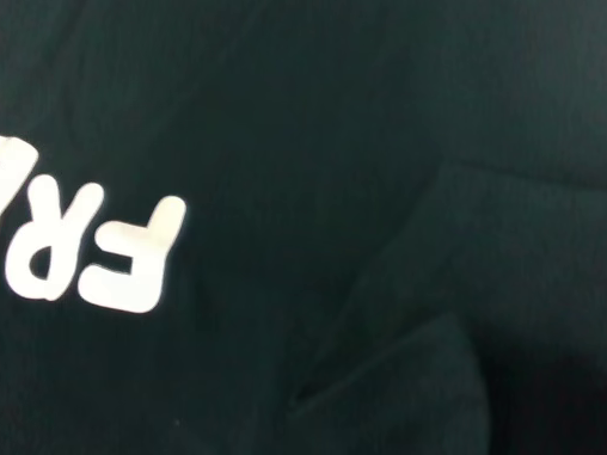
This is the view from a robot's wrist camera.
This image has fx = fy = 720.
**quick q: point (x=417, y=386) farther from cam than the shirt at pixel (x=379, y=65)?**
no

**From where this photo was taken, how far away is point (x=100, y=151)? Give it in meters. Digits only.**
0.29

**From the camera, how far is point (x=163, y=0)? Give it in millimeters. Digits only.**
306

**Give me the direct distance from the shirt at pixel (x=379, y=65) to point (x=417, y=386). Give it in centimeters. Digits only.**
12

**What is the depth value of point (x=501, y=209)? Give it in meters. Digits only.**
0.23

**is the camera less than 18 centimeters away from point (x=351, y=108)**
no

